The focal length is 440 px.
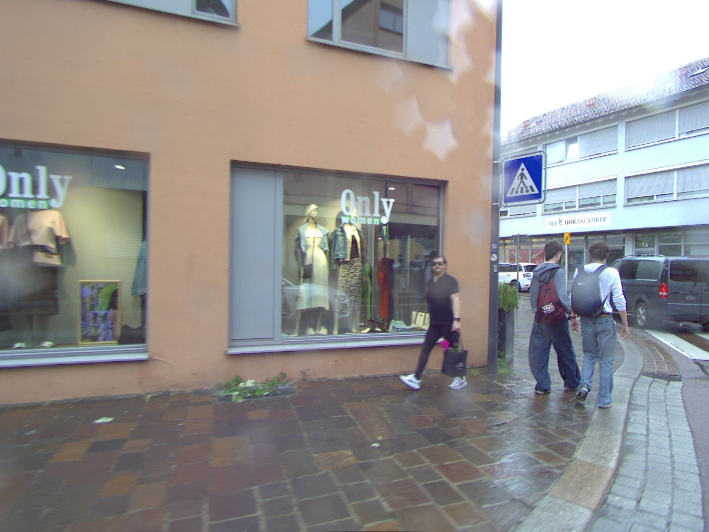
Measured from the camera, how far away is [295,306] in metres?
6.14

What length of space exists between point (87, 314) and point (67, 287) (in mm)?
427

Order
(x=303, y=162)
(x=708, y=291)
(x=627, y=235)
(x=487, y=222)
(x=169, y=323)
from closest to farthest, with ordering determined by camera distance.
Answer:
1. (x=169, y=323)
2. (x=303, y=162)
3. (x=487, y=222)
4. (x=708, y=291)
5. (x=627, y=235)

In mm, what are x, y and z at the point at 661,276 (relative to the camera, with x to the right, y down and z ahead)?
(7539, 258, 10311)

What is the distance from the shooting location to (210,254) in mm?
5272

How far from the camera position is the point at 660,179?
2032 cm

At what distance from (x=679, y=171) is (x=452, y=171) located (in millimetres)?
19368

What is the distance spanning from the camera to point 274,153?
5478 mm

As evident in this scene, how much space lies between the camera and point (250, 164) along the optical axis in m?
5.50

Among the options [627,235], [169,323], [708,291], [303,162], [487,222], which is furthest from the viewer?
[627,235]

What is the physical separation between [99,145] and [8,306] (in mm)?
2193

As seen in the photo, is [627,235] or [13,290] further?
[627,235]

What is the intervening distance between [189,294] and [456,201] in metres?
3.78

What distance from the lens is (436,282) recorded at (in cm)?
535

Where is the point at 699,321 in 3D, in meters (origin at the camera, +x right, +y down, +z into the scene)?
(8.22, 1.27, 9.95)

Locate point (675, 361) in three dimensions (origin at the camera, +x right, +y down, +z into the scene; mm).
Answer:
(5361, 1521, 6989)

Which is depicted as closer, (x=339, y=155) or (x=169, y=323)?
(x=169, y=323)

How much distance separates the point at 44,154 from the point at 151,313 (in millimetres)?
2207

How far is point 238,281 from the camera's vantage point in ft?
18.0

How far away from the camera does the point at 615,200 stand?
22.1m

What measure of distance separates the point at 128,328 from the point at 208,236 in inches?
58.4

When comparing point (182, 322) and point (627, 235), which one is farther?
point (627, 235)

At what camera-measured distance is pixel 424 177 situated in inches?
249
